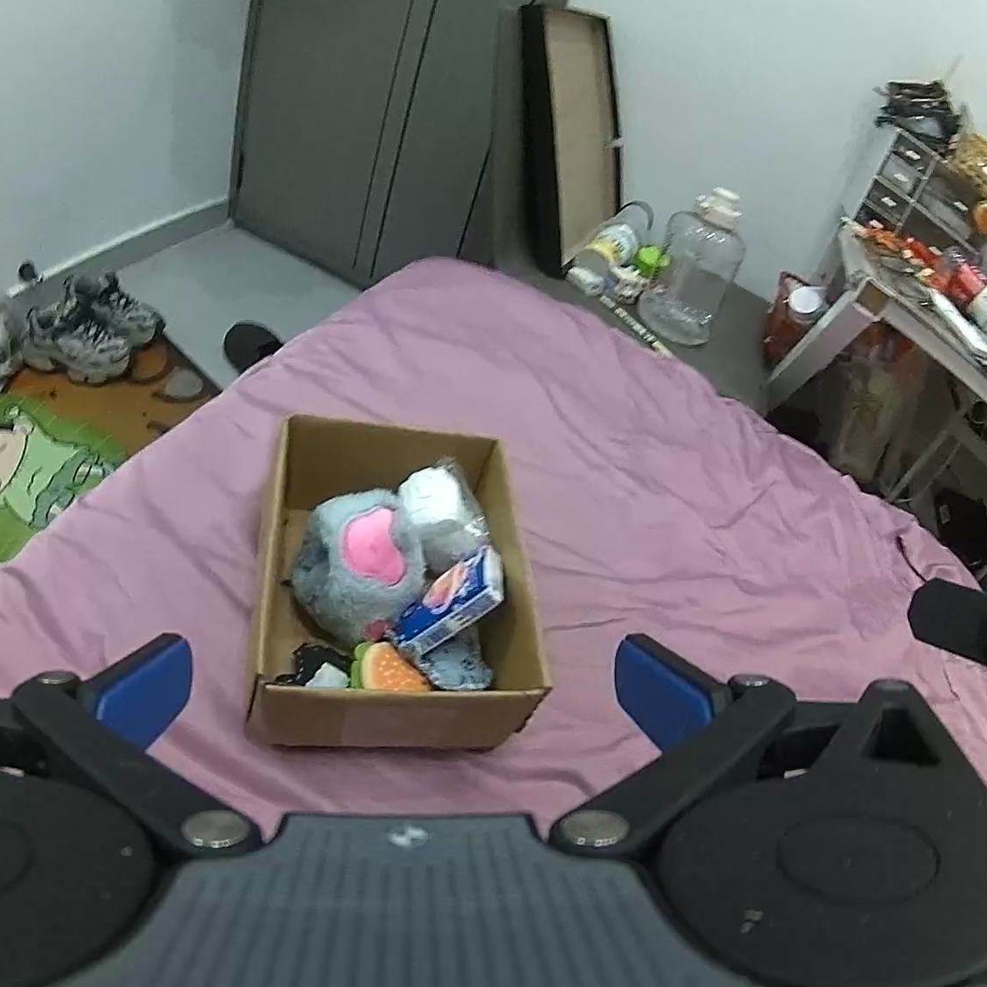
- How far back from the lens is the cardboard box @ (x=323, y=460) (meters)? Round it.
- 0.46m.
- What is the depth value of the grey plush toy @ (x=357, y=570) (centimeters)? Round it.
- Somewhere near 39cm.
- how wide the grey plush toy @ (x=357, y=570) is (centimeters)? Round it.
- 9cm, roughly.
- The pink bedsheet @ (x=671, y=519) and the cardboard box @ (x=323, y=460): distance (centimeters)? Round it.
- The distance is about 33cm.
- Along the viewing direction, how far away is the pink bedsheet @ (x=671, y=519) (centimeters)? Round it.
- The pink bedsheet @ (x=671, y=519) sits about 57cm away.
